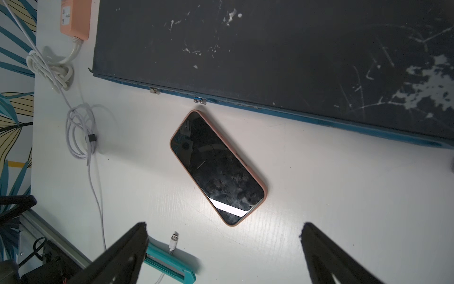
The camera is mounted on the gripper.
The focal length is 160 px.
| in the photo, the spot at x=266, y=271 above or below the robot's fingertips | below |
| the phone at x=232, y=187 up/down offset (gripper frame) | 0.058 m down |
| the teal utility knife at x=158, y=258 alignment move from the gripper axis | 0.108 m left / 0.192 m down |
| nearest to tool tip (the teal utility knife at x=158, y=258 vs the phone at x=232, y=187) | phone |
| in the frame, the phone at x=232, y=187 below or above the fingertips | above |
